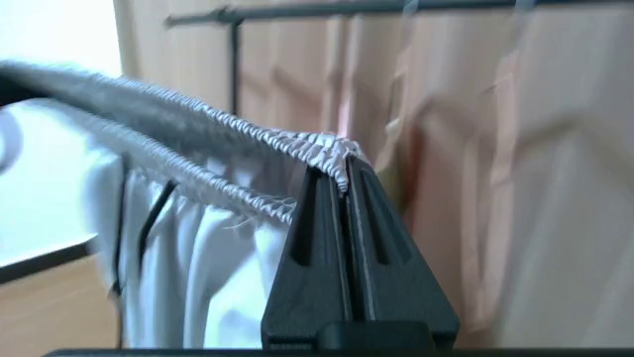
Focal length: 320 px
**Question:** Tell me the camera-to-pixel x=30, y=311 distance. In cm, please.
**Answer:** about 135.0 cm

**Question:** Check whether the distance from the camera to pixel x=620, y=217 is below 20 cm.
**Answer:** no

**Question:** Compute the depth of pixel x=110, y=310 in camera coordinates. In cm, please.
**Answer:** about 135.8 cm

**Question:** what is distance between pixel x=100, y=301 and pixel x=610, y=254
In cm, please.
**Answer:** about 172.9 cm

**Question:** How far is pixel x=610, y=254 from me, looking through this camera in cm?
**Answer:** about 43.6 cm

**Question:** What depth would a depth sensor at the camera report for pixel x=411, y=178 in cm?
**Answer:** about 59.2 cm

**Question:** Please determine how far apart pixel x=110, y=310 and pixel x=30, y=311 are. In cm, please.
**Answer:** about 34.2 cm

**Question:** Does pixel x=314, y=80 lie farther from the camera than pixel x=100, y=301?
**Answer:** no

